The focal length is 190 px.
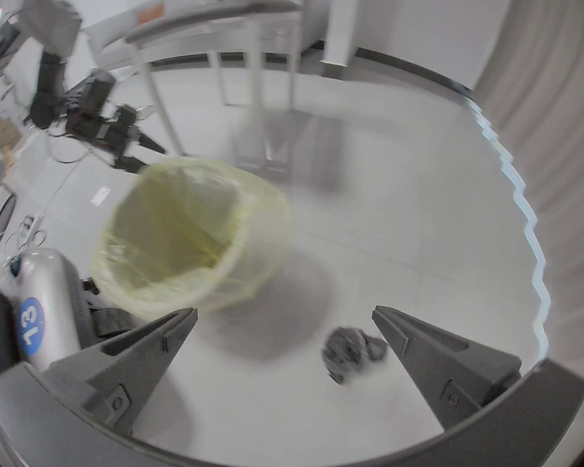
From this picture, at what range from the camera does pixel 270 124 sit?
26.69 inches

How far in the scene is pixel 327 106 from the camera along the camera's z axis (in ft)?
2.483

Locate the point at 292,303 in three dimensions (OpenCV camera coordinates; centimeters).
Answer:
(0.1, 15.3, 40.6)

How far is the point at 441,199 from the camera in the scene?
1.797ft

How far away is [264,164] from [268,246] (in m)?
0.403

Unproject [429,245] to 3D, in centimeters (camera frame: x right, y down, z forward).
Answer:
(39.3, 4.1, 47.3)

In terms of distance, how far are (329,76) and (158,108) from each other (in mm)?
986

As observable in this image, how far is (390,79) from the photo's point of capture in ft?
3.291

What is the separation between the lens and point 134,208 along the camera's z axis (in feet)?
0.789

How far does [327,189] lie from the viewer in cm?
54.1

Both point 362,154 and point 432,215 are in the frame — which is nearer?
point 432,215

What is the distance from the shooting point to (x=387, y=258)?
45.6 centimetres

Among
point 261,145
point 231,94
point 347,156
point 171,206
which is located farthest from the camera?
point 231,94

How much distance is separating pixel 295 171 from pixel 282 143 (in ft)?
0.473

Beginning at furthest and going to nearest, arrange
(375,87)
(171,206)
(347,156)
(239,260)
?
(375,87) > (347,156) > (171,206) > (239,260)

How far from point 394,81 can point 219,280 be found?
5.208 ft

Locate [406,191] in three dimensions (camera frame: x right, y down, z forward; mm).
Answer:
(375, -131, 553)

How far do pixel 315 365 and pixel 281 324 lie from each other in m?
0.113

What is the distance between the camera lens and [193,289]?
0.182 meters

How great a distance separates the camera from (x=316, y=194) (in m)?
0.531

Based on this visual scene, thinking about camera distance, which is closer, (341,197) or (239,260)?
(239,260)

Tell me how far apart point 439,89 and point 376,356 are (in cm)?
194.8

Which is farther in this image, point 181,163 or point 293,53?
point 293,53
